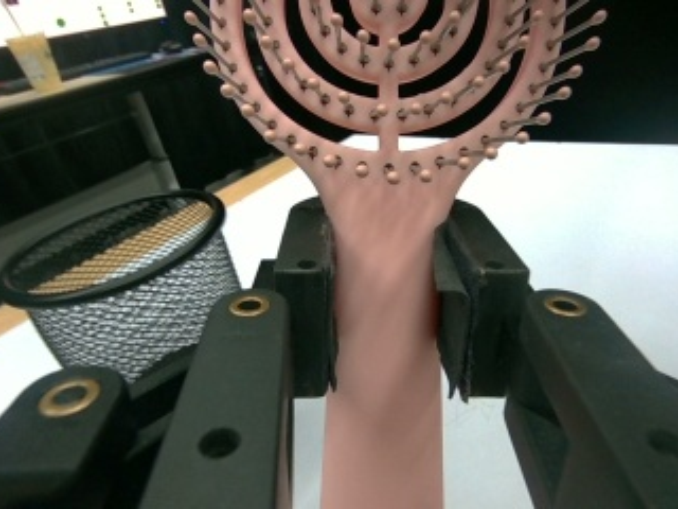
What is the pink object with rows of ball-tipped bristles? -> It is a hairbrush.
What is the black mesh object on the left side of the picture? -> A wire mesh basket or cup
Is the separation between the spot at (501, 191) and the camera under 0.2 meters? -> no
What depth would a depth sensor at the camera report for the pink plastic hairbrush at (384, 213)? -> 0.092 meters or so.
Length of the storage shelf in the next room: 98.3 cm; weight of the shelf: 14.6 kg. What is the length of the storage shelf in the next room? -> 98.3 cm
how far the spot at (94, 166) from the pink plastic hairbrush at (384, 213) -> It's about 1.824 meters.
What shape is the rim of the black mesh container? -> Round
